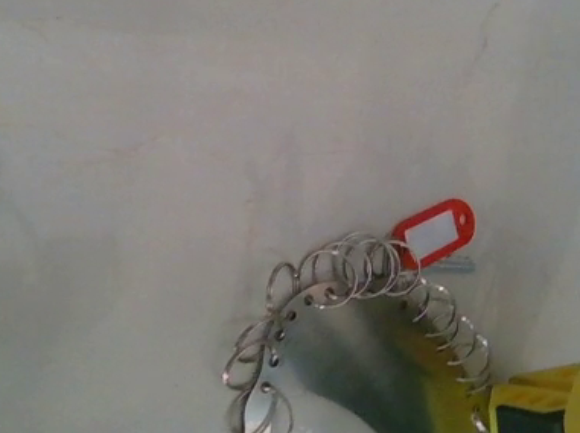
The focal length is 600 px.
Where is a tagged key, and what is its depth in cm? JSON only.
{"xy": [436, 228], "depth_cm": 26.3}
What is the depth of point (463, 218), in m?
0.27
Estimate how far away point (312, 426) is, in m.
0.24
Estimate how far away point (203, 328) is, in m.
0.21
